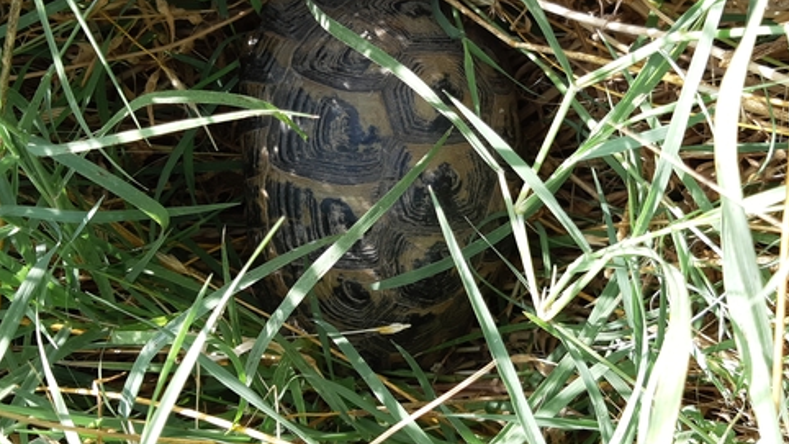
depth of the tortoise shell at 370,154	652mm.
camera depth of the blade of grass over shell at 331,261	548mm.
the blade of grass over shell at 331,261–the tortoise shell at 370,154 distance	113mm.
camera-to-point 190,10 distance	685mm.
